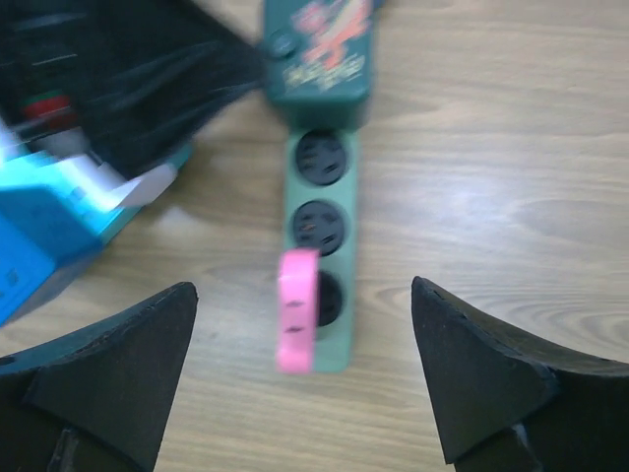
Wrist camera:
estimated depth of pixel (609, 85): 25.9 centimeters
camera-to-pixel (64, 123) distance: 11.9 centimeters
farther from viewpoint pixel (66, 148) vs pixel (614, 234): Pixel (614, 234)
